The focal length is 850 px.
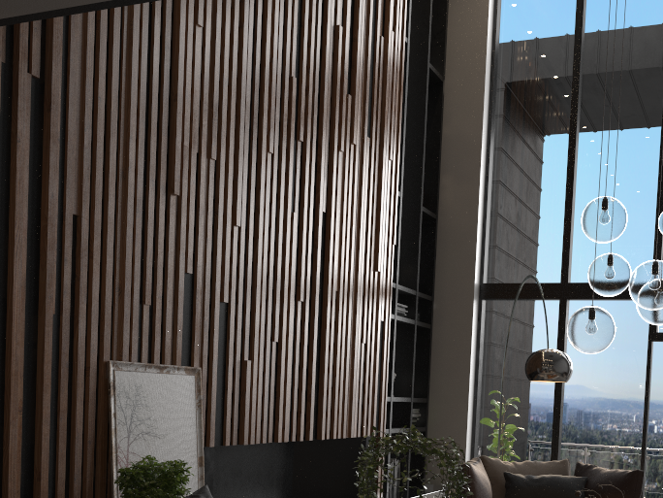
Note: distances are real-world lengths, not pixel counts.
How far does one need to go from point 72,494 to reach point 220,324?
57.3 inches

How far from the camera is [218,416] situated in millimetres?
4944

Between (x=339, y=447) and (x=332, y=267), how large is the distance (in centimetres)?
149

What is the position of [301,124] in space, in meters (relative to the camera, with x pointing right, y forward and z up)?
(-0.19, 5.94, 0.79)

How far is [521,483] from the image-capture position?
6.29 m

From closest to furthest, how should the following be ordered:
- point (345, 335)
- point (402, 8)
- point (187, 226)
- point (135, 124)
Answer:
point (135, 124) → point (187, 226) → point (345, 335) → point (402, 8)

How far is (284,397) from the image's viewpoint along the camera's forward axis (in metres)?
5.60

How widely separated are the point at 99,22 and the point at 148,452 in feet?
6.62

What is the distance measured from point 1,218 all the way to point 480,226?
225 inches

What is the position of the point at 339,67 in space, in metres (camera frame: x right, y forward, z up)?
(0.07, 6.44, 1.25)

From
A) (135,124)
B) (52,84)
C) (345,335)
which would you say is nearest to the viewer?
(52,84)

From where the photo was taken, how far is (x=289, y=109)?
583cm

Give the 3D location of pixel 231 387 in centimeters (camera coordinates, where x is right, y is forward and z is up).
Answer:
(-60, 504, -81)

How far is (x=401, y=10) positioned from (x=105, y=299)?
172 inches

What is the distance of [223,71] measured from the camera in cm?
515

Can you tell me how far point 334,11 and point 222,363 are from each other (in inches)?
111

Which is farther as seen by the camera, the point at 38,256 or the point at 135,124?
the point at 135,124

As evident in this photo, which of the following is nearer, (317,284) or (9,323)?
(9,323)

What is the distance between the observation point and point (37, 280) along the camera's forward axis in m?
3.82

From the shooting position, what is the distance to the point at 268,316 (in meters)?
5.46

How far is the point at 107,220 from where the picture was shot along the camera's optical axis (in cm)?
421

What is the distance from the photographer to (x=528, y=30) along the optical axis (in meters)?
8.97

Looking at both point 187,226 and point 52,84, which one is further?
point 187,226
